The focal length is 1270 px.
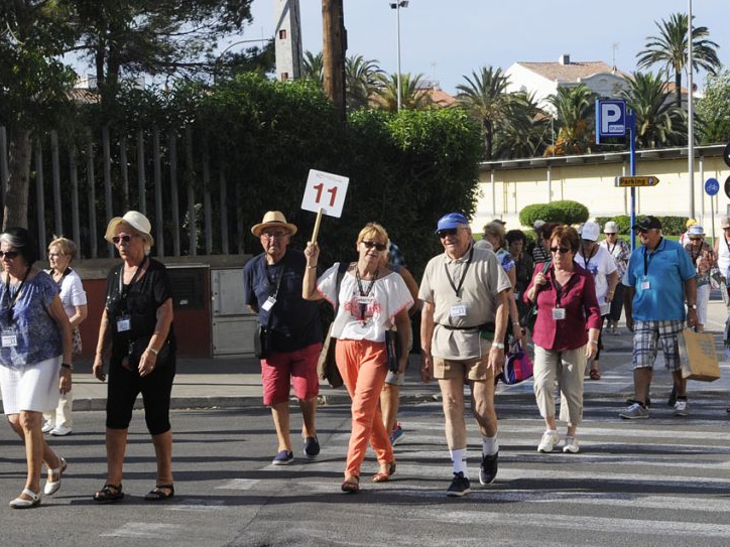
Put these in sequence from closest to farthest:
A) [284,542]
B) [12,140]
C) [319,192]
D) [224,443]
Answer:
[284,542]
[224,443]
[319,192]
[12,140]

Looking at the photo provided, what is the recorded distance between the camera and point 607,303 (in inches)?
610

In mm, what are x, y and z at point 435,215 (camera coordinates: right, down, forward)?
(1092, -912, 19914)

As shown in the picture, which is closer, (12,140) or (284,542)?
(284,542)

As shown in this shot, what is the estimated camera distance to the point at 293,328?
9.58 metres

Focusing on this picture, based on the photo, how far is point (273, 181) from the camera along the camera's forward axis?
61.2 ft

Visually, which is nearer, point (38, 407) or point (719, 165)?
point (38, 407)

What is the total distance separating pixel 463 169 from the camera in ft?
65.2

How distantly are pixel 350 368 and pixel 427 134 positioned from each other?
35.8 feet

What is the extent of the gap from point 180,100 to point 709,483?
11652 millimetres

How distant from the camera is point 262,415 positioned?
509 inches

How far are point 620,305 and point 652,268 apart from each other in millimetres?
8191

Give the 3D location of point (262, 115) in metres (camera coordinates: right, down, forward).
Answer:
(-1.48, -2.29, 18.45)

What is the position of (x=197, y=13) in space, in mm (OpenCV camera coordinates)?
(-3494, -5412, 26510)

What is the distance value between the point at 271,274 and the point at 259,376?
626 centimetres

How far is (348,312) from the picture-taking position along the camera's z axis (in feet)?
28.9

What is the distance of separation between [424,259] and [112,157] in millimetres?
5047

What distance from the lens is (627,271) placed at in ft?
39.4

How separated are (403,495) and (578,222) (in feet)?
162

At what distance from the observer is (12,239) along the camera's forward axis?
8.14m

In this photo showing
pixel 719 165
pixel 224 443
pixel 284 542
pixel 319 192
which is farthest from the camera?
pixel 719 165

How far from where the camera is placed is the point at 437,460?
9.88 m

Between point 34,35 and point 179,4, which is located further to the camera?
point 179,4
